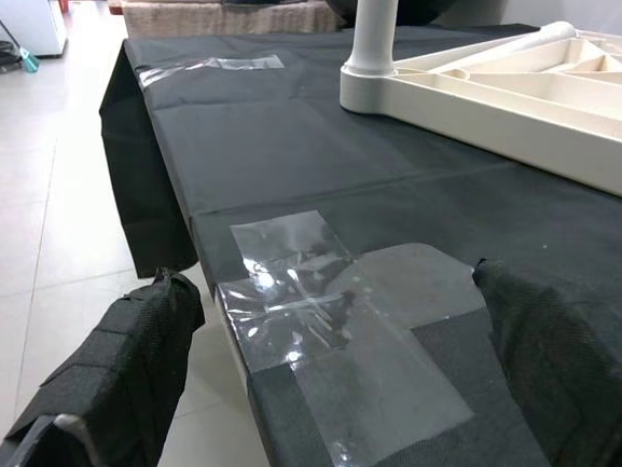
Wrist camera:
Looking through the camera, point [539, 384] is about 7.8 cm away.
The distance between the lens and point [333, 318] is 20.0 cm.
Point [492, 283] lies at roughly 9.5 cm from the camera.
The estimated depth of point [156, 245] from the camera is 87.9 cm.
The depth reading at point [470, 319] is 20.1 cm.
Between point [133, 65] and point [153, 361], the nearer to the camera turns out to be point [153, 361].
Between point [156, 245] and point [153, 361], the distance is 84.8 cm.
